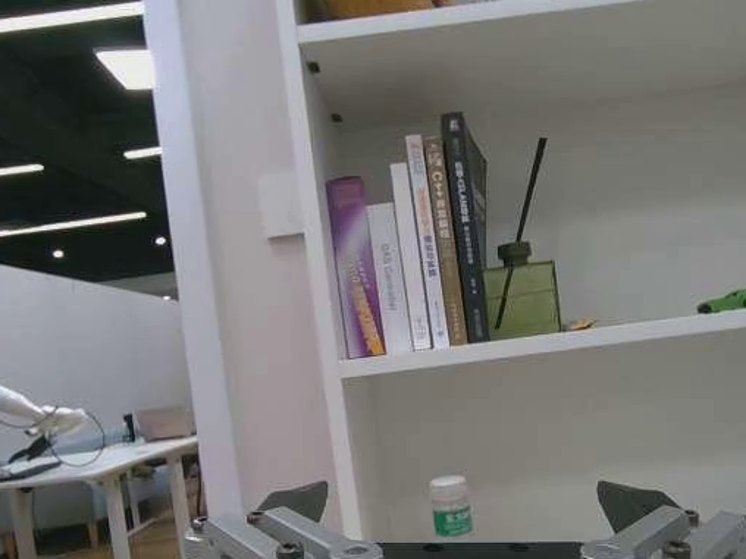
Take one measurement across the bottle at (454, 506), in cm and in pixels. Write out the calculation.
True span ≈ 3.9 cm
Endpoints: (433, 509), (470, 504)
Span in the image = √((470 − 433)² + (509 − 504)²) = 37 px
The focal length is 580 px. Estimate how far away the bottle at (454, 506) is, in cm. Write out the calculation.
Distance from the camera = focal length × true span ÷ span in the image = 580 × 3.9 ÷ 37 = 61.1 cm
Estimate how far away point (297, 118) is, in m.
0.589
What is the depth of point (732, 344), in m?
0.825
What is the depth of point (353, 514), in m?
0.595
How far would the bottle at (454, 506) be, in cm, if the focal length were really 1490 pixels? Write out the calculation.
Distance from the camera = focal length × true span ÷ span in the image = 1490 × 3.9 ÷ 37 = 157.1 cm
